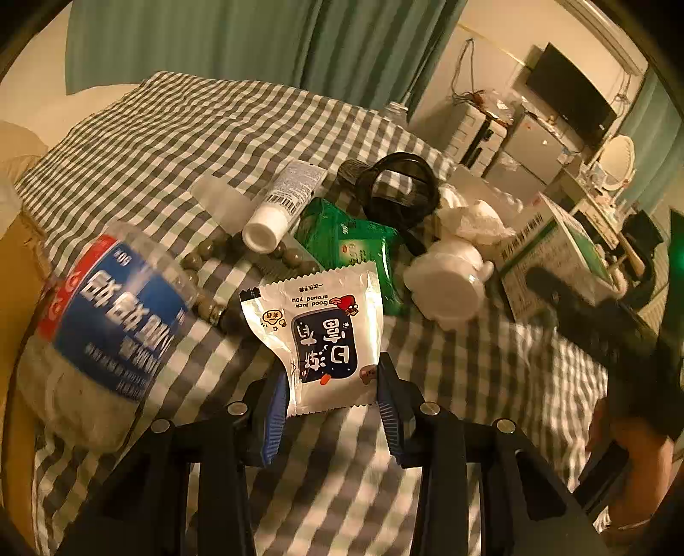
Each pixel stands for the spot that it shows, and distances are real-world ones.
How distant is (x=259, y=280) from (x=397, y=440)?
0.358 feet

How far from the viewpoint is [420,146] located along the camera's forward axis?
0.25 m

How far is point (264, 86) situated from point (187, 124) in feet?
0.38

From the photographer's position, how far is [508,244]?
17.5cm

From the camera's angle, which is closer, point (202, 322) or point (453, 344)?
point (202, 322)

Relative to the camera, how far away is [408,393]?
8.5cm

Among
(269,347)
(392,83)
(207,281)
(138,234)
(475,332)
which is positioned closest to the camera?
(138,234)

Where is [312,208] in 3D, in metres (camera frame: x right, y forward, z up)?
(-0.013, 0.166, 0.054)

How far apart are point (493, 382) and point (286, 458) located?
129 mm

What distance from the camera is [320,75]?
137.8 cm

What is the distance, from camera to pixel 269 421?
7.4 centimetres

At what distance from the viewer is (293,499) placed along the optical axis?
88 millimetres

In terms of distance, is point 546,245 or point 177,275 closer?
point 177,275

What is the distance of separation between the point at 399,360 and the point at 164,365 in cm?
12.2

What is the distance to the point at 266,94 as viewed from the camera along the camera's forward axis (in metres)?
0.24

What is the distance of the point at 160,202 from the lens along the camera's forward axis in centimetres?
15.0

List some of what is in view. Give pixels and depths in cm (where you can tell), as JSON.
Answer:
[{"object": "black cable coil", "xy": [398, 188]}, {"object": "white figurine", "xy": [449, 282], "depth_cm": 13.0}, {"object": "checked cloth", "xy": [171, 137], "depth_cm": 18.5}, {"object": "white tube", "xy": [287, 201], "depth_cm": 13.4}, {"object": "green packet", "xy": [355, 248], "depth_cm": 14.3}, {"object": "bead bracelet", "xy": [214, 252]}]

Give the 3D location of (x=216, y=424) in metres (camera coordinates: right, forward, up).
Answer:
(-0.035, 0.066, -0.040)
